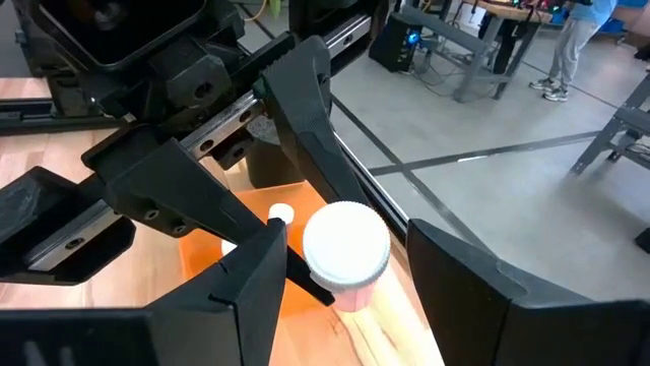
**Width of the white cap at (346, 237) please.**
About 2.5 centimetres.

